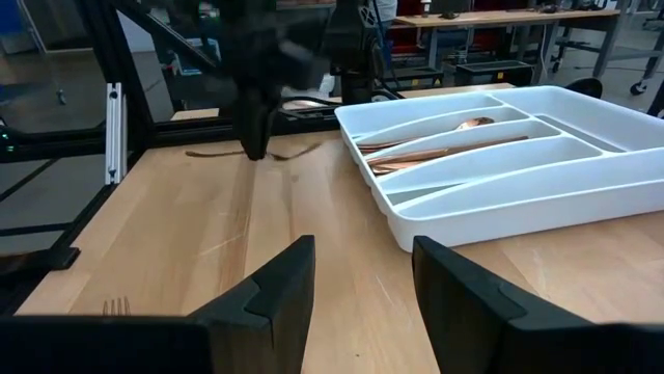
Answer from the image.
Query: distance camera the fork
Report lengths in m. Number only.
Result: 0.273
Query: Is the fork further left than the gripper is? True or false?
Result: true
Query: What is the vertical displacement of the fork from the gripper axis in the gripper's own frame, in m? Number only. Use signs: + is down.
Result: +0.129
